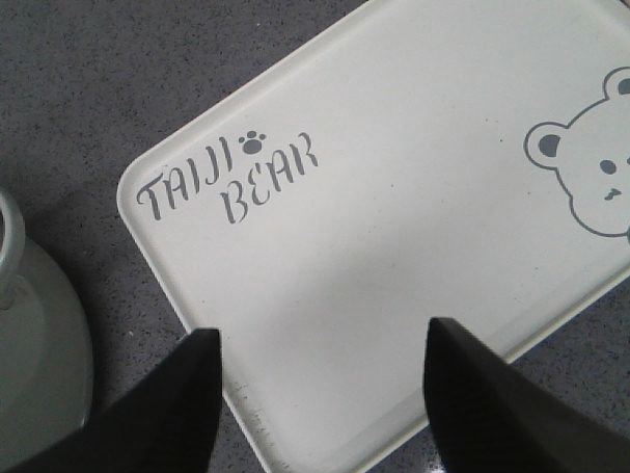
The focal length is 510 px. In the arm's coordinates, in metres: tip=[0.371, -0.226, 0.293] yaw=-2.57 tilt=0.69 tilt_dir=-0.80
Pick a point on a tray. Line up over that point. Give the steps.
Tray: at (415, 209)
Where the gripper would land: (366, 373)
Offset right in the image: about 0.035 m
Offset up in the image: about 0.107 m
Image right, in the arm's axes = (cos(yaw), sin(yaw)) = (cos(-2.57), sin(-2.57)) = (-0.841, -0.541)
Image up, in the arm's axes = (-sin(yaw), cos(yaw)) = (0.541, -0.841)
Move = offset right * image right + offset up * image up = 0.035 * (-0.841, -0.541) + 0.107 * (0.541, -0.841) = (0.028, -0.109) m
Goal = tip + move = (0.371, -0.226) + (0.028, -0.109) = (0.399, -0.335) m
Distance to move = sqrt(0.028^2 + (-0.109)^2) = 0.113 m
Already lined up (within 0.02 m)? 0.113 >= 0.02, so no
